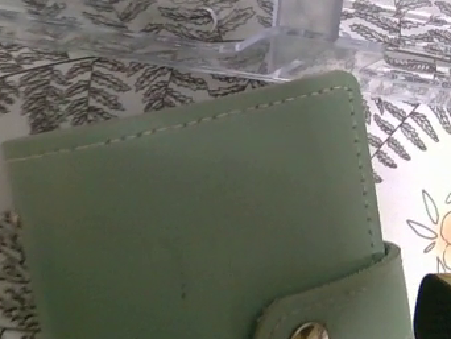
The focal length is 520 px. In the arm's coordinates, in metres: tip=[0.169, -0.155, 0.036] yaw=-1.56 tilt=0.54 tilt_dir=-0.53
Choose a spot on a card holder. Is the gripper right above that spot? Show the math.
Card holder: at (216, 276)
Spot straight below the gripper: (194, 299)
Error right in the picture ≈ 0.005 m
Error up in the picture ≈ 0.004 m
Picture right, in the arm's axes = (cos(yaw), sin(yaw)) = (cos(-1.56), sin(-1.56)) = (0.011, -1.000)
Picture up, in the arm's axes = (-sin(yaw), cos(yaw)) = (1.000, 0.011)
Move = error right × picture right + error up × picture up = 0.005 × (0.011, -1.000) + 0.004 × (1.000, 0.011) = (0.004, -0.005) m
New position = tip + move = (0.169, -0.155) + (0.004, -0.005) = (0.173, -0.160) m
Distance to move = √(0.004² + (-0.005)²) = 0.006 m
Lined up (within 0.02 m)? 0.006 < 0.02, so yes
